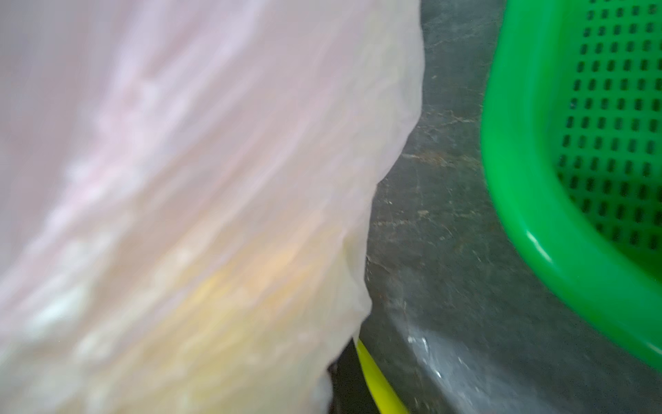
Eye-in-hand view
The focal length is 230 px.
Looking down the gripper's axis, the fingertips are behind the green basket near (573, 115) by 89 mm.
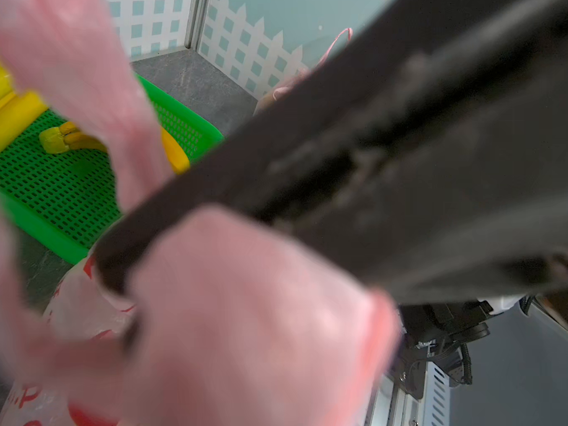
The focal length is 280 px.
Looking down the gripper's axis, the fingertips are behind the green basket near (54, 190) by 281 mm.
